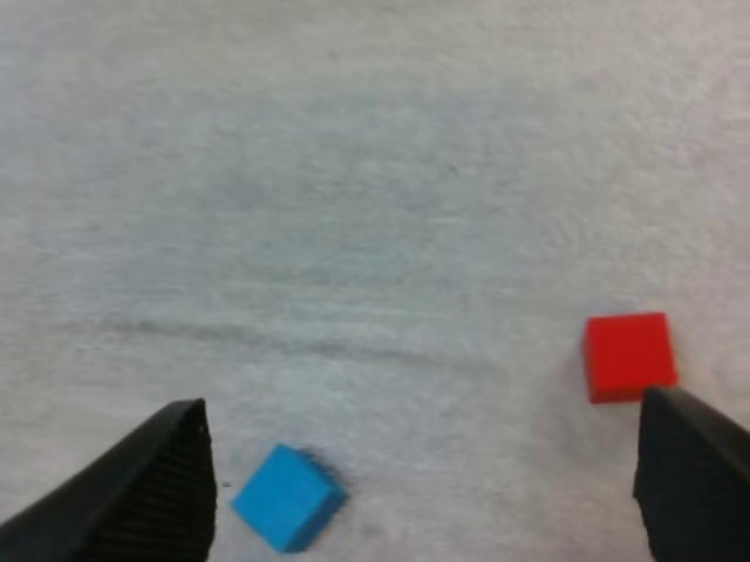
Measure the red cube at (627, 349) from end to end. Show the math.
Real span ≈ 4.6 cm
Edge pixels: (625, 315), (632, 400)
Span in pixels = sqrt((632 - 625)^2 + (400 - 315)^2) = 85 px
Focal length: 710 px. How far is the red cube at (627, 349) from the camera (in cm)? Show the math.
Distance from the camera = focal length * real span / span in pixels = 710 * 4.6 / 85 = 38.4 cm
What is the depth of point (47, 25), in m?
0.59
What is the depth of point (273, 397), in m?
0.43
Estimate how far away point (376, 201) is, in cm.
46.8
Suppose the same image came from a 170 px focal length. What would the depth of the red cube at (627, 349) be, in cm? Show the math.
Distance from the camera = focal length * real span / span in pixels = 170 * 4.6 / 85 = 9.2 cm
